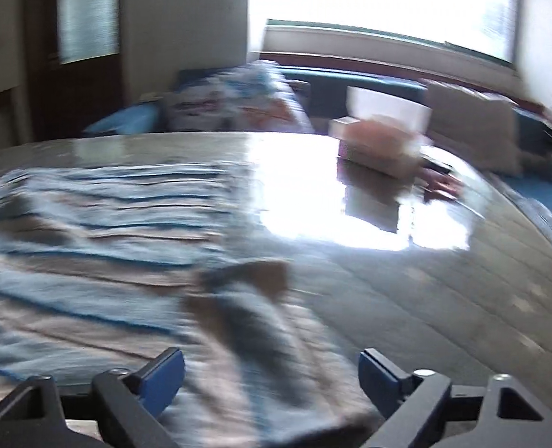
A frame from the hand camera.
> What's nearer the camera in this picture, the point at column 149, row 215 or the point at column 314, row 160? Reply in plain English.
The point at column 149, row 215 is closer.
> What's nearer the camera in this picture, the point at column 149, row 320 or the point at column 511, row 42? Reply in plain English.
The point at column 149, row 320 is closer.
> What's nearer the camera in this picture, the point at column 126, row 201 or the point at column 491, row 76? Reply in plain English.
The point at column 126, row 201 is closer.
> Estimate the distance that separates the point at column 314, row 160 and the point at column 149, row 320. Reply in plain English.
I get 0.363 m.
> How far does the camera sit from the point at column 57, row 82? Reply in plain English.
It's 2.110 m away.
